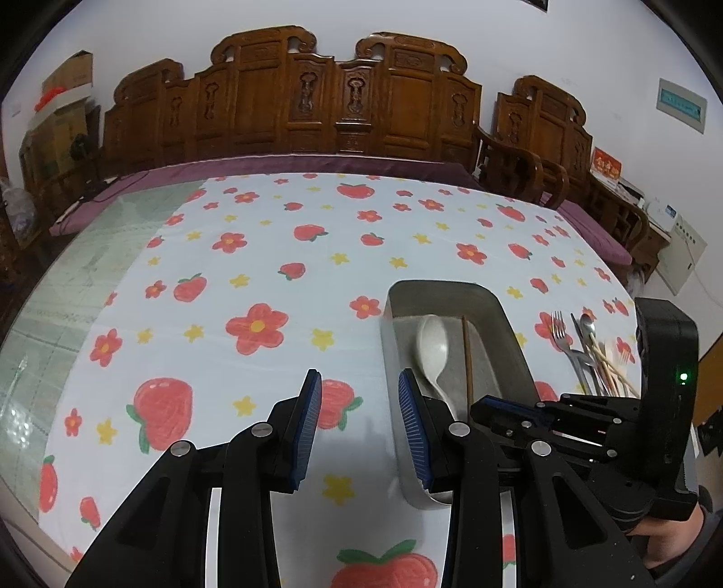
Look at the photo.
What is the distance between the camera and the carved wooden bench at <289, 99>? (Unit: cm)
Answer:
97.0
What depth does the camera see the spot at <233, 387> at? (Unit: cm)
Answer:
23.4
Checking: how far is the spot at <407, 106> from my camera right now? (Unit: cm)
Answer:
101.3
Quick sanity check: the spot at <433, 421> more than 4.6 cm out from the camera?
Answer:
yes
